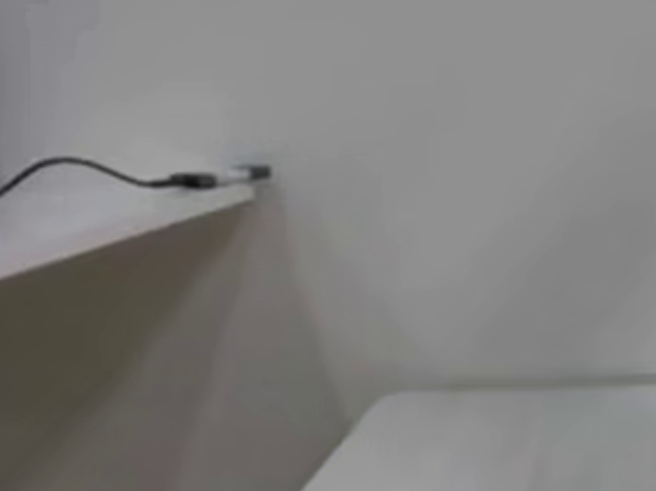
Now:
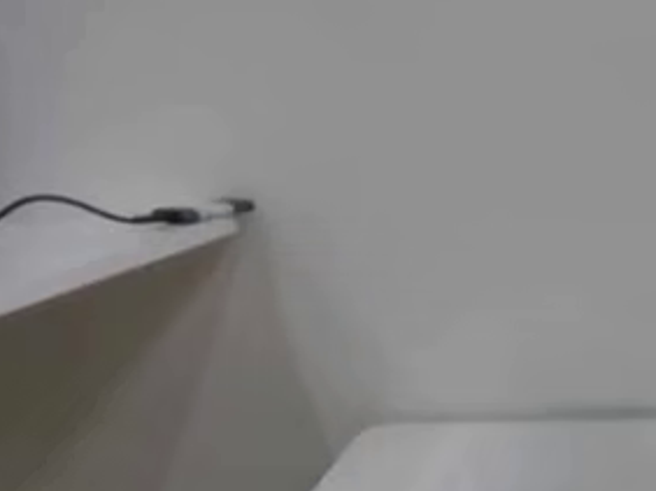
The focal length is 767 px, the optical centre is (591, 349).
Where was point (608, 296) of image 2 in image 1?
[625, 261]
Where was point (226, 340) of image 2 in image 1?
[244, 307]
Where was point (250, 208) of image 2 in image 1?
[266, 174]
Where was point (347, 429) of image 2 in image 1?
[364, 396]
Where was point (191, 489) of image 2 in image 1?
[210, 457]
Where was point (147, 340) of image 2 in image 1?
[165, 308]
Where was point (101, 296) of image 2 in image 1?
[119, 264]
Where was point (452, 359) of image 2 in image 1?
[469, 325]
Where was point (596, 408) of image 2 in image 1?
[613, 374]
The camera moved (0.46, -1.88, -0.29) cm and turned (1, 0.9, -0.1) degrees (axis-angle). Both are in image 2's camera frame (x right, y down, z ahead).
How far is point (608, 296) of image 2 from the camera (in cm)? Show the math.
Match in image 1: (625, 261)
Lens distortion: small
Corrected for the turn = (625, 261) rotated by (-1, -0.9, 0.1) degrees = (613, 275)
Disparity in y = 275 - 296 = -21 px
Pixels from centre = 275 - 349 = -74 px
Depth = (focal length * move down - pixels from centre * move ahead) / disparity = (767 * (-1.88) - (-74) * (-0.29)) / (-21) = (-1441.96 - 21.46) / (-21) = -1463.42 / (-21) = 69.7 cm
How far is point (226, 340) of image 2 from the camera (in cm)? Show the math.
Match in image 1: (244, 307)
Lens distortion: small
Corrected for the turn = (244, 307) rotated by (-1, -0.9, 0.1) degrees = (230, 320)
Disparity in y = 320 - 340 = -20 px
Pixels from centre = 320 - 349 = -29 px
Depth = (focal length * move down - pixels from centre * move ahead) / disparity = (767 * (-1.88) - (-29) * (-0.29)) / (-20) = (-1441.96 - 8.41) / (-20) = -1450.37 / (-20) = 72.5 cm
